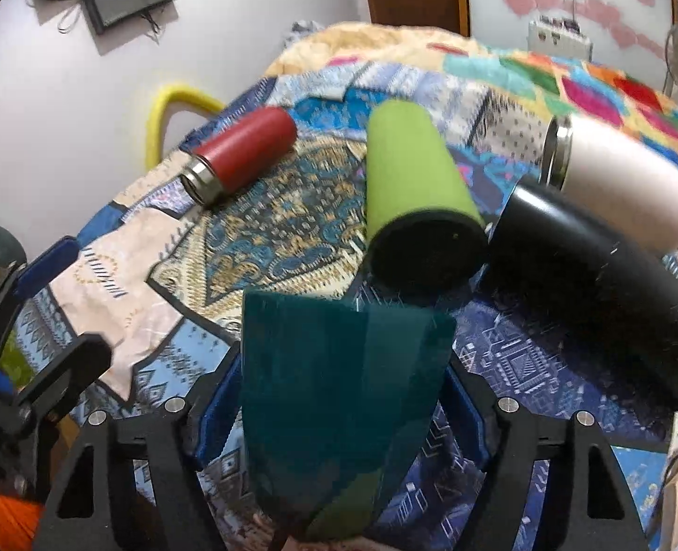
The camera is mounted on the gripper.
i need the depth for the spot at (461, 503)
Reply in plain English.
The camera's distance to the spot at (461, 503) comes out to 94 millimetres.
checking depth order, the spot at (473, 123) or the spot at (351, 77) nearer the camera? Reply in plain English.
Between the spot at (351, 77) and the spot at (473, 123), the nearer to the camera turns out to be the spot at (473, 123).
which is deeper the spot at (208, 233) or the spot at (548, 246)
Reply in plain English.
Of the spot at (208, 233) and the spot at (548, 246), the camera is farther from the spot at (208, 233).
100 millimetres — is the spot at (190, 247) closer than that to the camera?
No
So how far away from us is the spot at (476, 69) in this picture? Reply in plain English.
Seen from the camera, the spot at (476, 69) lies at a depth of 387 millimetres.
Estimate the true distance between the spot at (548, 246) and the spot at (461, 503). Reply in plain English.
The spot at (548, 246) and the spot at (461, 503) are 128 millimetres apart.
Measure how far the spot at (351, 77) and the spot at (190, 247) are from each other. Reply in plain English.
The 3D distance between the spot at (351, 77) and the spot at (190, 247) comes to 427 millimetres.
